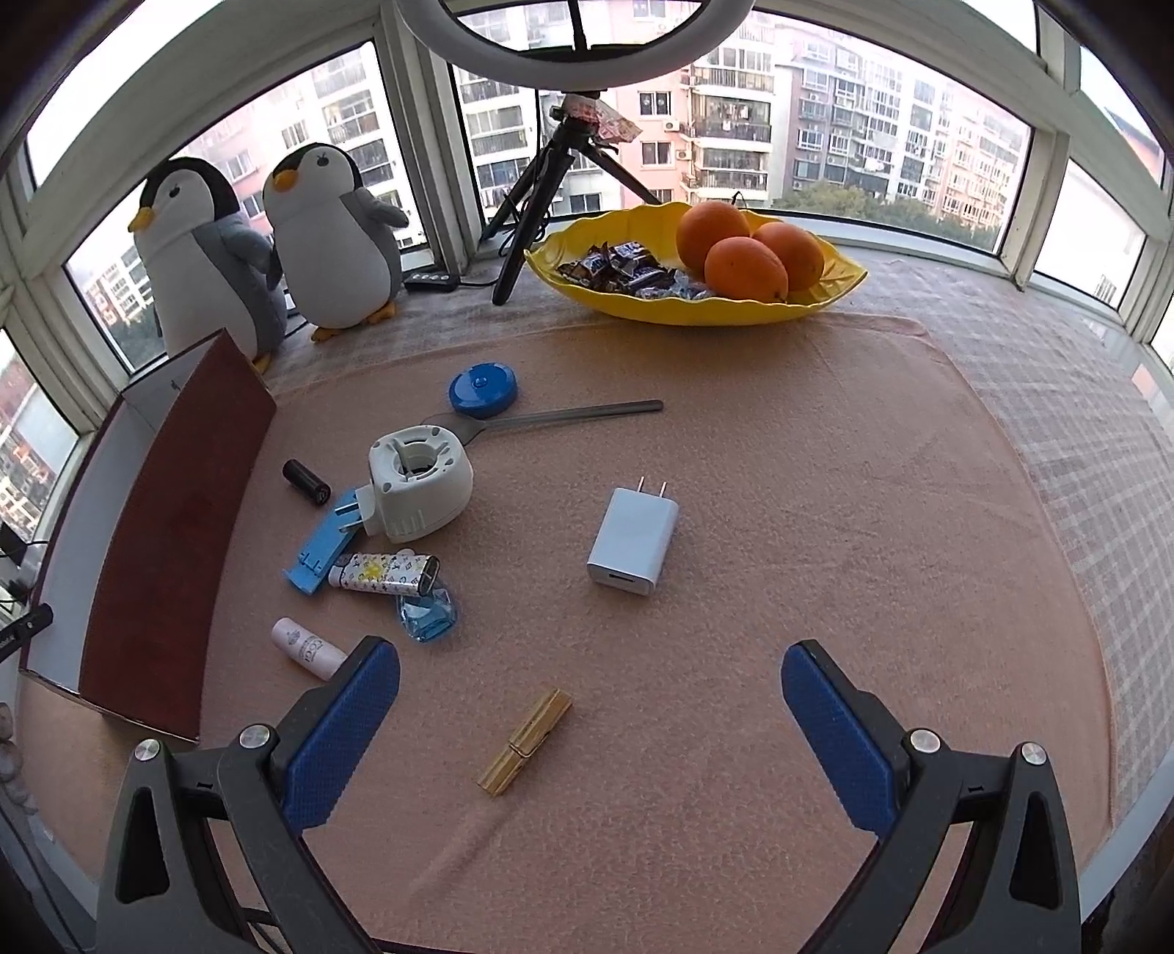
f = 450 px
Question: Could a parallel gripper set to 3 inches close around the blue disc at pixel 483,392?
Answer: yes

Question: Give an estimate of the distance between the blue disc at pixel 483,392 and the yellow clip at pixel 552,707.
Answer: They're about 8.5 inches apart.

Question: What's the z-distance of the blue disc at pixel 483,392 from the camera?
Answer: The camera is 12.0 inches from the blue disc at pixel 483,392.

